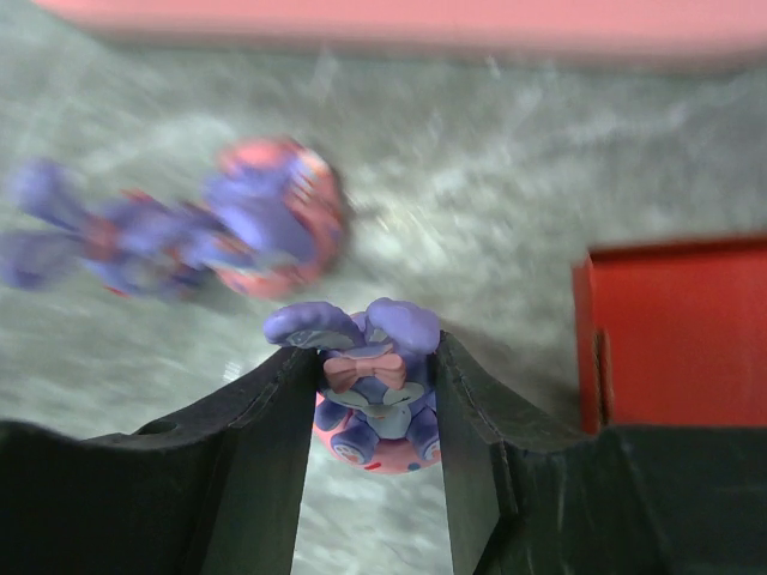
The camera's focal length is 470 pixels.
[request] Where does the red box at 672,314 sit, left or right, with respect to the gripper?
A. left
B. right
[reply] B
[request] How much distance separates the camera from the lilac toy at 145,246?
A. 6.8cm
B. 14.4cm
[reply] B
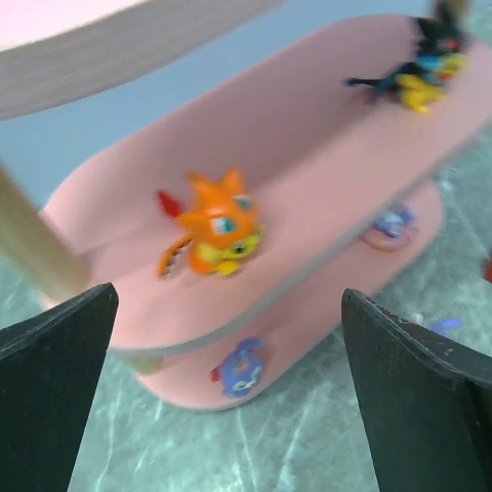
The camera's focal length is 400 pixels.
[request] Where does the dark figurine at 415,82 sit, left or right, with respect to the gripper?
A. left
B. right
[reply] B
[request] How much distance separates the camera from the dark figurine at 415,82?
A. 28.5cm
B. 17.7cm
[reply] A
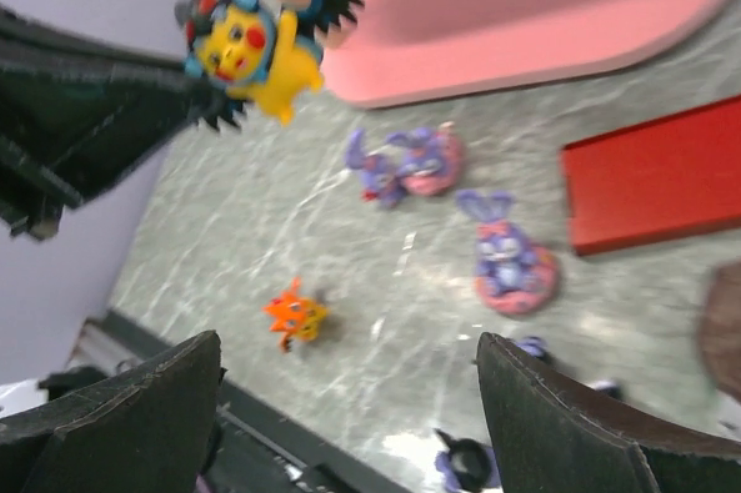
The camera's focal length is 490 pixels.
[request] Where does the lilac-pink figurine at 515,268 sit, left or right, with respect to the gripper?
A. right
B. left
[reply] A
[request] How much distance separates the camera from the lilac-pink figurine at 515,268?
A. 8.5cm
B. 13.9cm
C. 36.9cm
D. 22.6cm
[reply] C
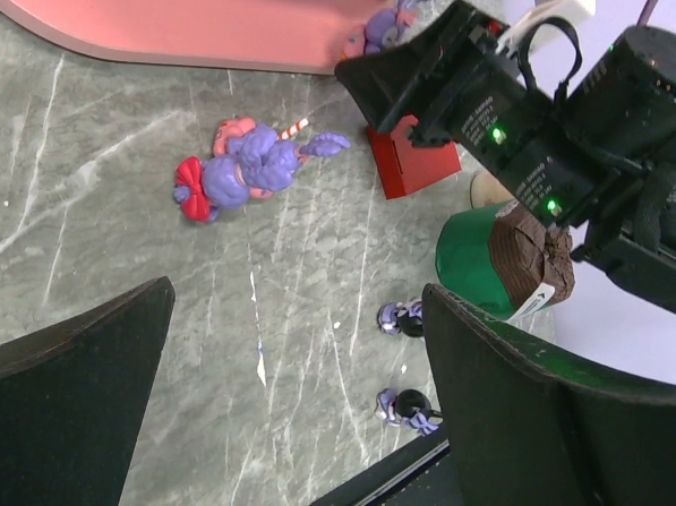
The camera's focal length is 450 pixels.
[request] Where does the lilac-pink figurine at 383,31 sit, left or right, with respect to the gripper?
A. left
B. right
[reply] B
[request] How much distance separates the camera from the lilac-pink figurine at 383,31?
A. 121.4cm
B. 53.0cm
C. 35.0cm
D. 80.2cm
[reply] C
